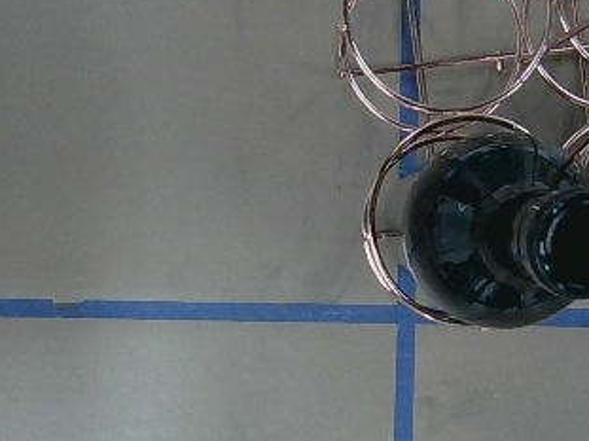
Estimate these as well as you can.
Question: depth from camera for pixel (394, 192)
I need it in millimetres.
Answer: approximately 468 millimeters

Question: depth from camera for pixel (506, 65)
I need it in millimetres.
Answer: approximately 468 millimeters

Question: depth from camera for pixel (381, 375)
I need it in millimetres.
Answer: approximately 465 millimeters

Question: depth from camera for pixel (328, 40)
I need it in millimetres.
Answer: approximately 474 millimeters

